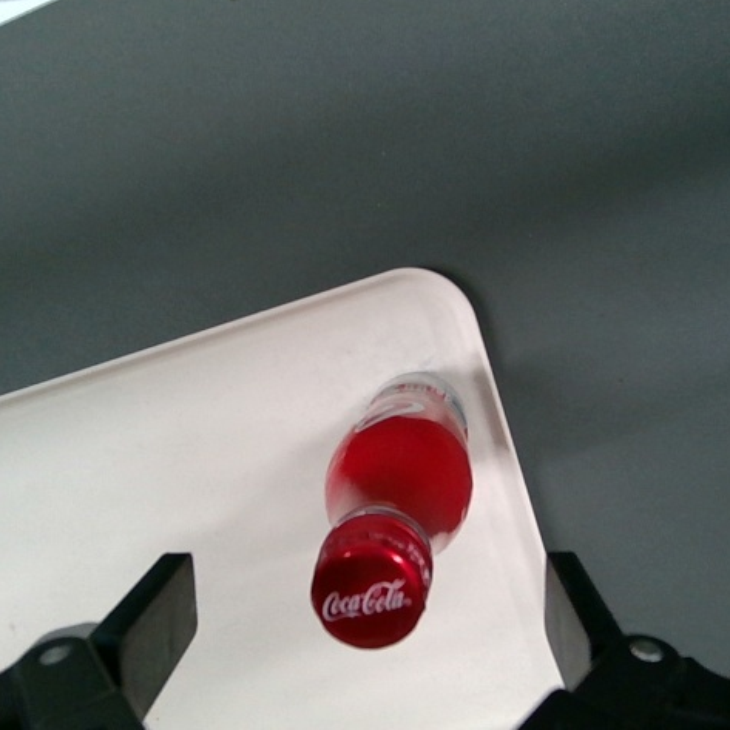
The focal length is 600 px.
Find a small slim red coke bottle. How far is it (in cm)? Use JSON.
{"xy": [398, 479], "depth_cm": 19.0}
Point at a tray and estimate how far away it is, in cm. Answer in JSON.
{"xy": [48, 491], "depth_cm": 32.4}
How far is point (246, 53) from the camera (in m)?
0.29
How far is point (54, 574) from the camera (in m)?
0.33
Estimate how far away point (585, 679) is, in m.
0.09
